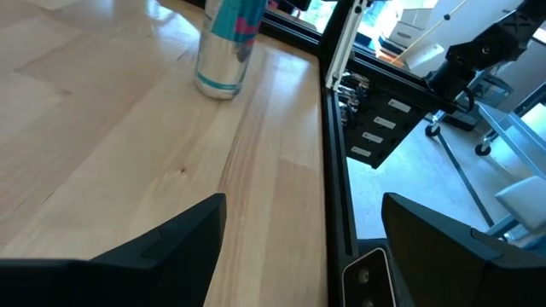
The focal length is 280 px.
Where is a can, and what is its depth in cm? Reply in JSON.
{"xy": [234, 16], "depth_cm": 24.5}
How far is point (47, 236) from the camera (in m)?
0.153
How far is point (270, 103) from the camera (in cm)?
33.2
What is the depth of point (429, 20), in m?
2.480
